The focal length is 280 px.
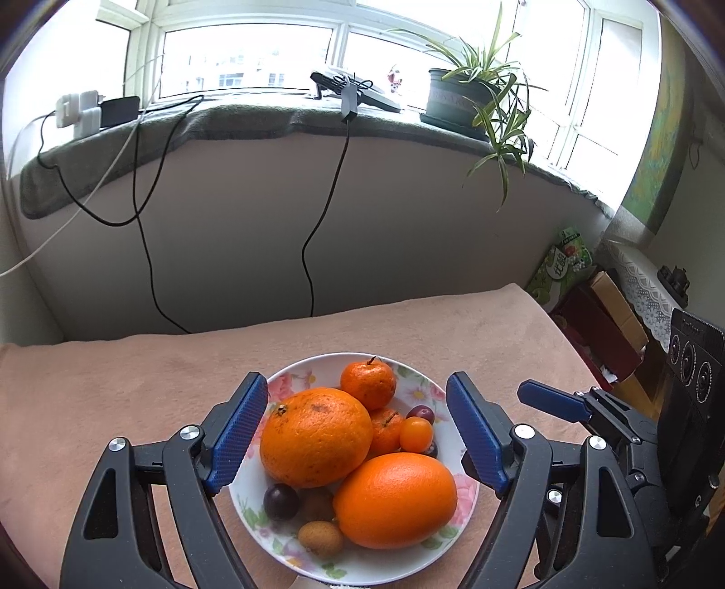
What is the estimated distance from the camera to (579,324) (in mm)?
614

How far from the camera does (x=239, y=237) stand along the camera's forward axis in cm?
33.5

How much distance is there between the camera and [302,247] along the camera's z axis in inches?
15.07

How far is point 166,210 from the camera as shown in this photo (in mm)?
270

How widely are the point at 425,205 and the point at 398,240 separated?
7.1 cm

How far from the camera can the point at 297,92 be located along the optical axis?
2.663ft

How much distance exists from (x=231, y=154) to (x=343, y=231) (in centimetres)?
19.1

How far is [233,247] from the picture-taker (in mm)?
340

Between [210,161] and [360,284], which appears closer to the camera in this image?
[210,161]

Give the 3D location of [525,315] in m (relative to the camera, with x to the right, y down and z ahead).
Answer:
(0.250, 0.021, 0.359)

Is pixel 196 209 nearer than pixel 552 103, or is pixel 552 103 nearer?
pixel 196 209

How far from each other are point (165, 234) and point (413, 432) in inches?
13.76

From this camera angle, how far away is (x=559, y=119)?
1171mm

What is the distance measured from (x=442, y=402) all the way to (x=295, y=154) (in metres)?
0.307

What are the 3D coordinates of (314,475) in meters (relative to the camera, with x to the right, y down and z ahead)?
(-0.023, 0.093, 0.127)

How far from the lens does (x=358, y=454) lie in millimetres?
140

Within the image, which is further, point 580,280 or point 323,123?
point 580,280
